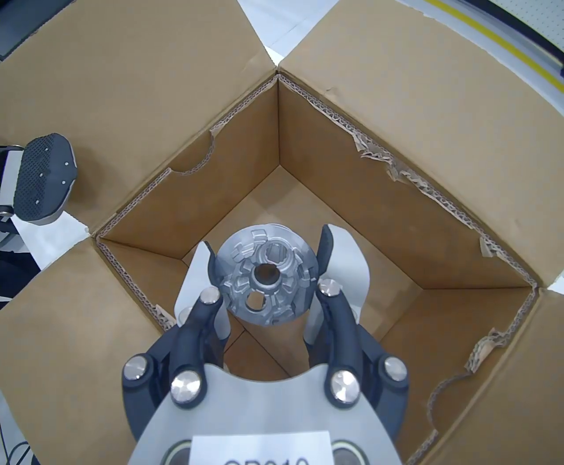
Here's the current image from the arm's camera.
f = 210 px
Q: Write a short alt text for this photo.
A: A two-fingered robot gripper holds a round grey metal part over an open cardboard box.
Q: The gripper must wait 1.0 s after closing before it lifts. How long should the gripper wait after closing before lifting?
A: 1.0 s
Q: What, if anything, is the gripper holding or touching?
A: It appears to be holding a round grey metal part with holes in it between its two fingers.
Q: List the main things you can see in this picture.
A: There is a grey and dark two-fingered gripper with a white label, a round metal part, an open cardboard box, and part of another dark-padded device at the left edge.
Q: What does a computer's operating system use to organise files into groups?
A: Folders, also called directories
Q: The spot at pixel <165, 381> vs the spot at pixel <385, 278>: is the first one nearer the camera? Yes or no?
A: yes
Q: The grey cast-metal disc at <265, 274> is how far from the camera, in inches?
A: 4.4 in
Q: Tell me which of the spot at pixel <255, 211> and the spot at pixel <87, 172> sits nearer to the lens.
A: the spot at pixel <87, 172>
